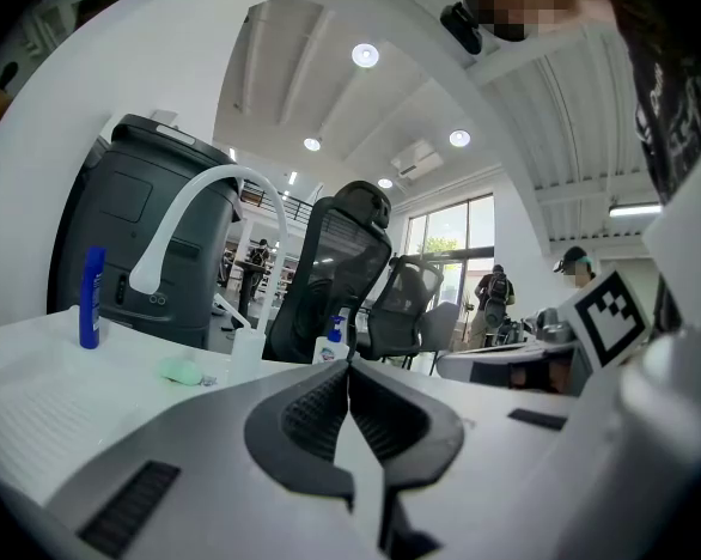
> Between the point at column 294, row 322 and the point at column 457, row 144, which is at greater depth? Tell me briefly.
My answer is the point at column 457, row 144.
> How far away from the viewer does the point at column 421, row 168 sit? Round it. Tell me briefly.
Close to 4.9 m.
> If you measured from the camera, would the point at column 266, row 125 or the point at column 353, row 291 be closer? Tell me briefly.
I'd say the point at column 353, row 291.
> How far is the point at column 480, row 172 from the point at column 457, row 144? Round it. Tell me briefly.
Looks like 1.0 m.
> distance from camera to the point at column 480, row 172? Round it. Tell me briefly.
It's roughly 3.9 m from the lens.
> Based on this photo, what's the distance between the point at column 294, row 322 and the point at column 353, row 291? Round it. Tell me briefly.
approx 0.3 m
